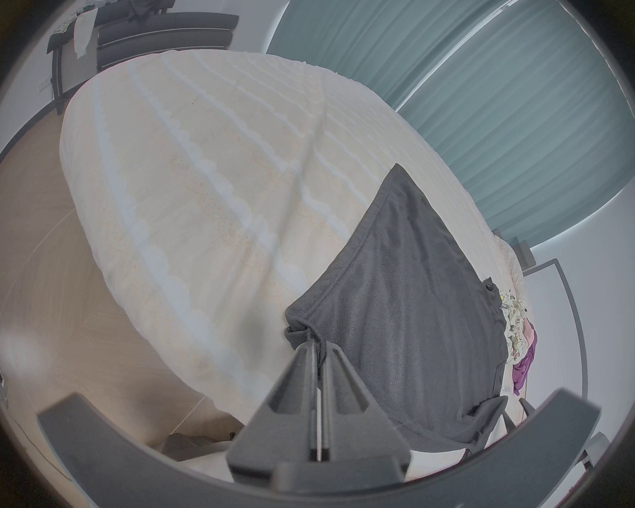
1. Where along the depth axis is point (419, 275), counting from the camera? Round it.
~21 cm
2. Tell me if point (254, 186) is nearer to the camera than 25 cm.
yes
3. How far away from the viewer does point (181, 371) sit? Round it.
~8 cm
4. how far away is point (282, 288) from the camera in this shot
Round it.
~13 cm
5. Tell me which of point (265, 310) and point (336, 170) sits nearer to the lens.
point (265, 310)
